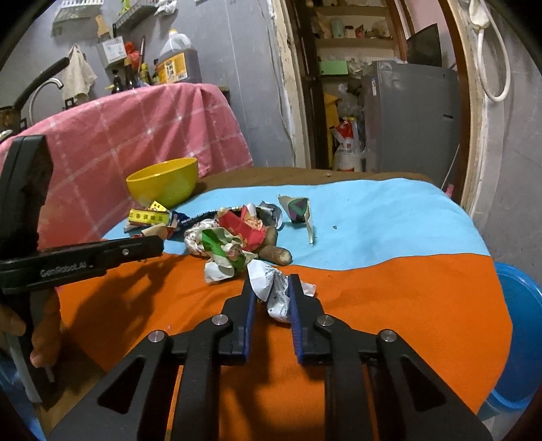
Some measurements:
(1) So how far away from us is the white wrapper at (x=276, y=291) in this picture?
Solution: ~0.114 m
